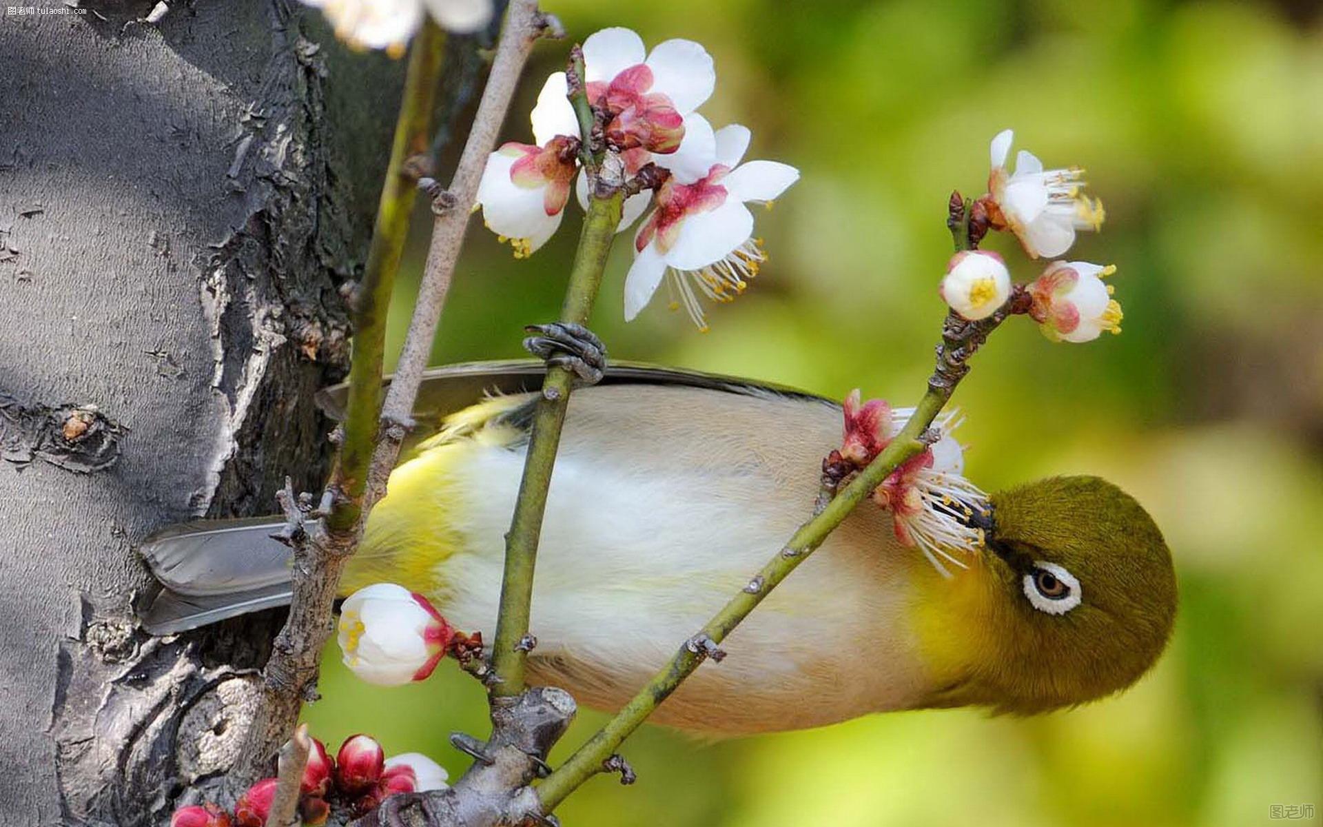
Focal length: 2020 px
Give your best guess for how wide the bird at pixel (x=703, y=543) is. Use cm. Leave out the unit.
3.6
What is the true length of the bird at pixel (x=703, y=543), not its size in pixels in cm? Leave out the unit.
10.4
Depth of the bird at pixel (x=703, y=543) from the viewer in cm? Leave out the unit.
19.7
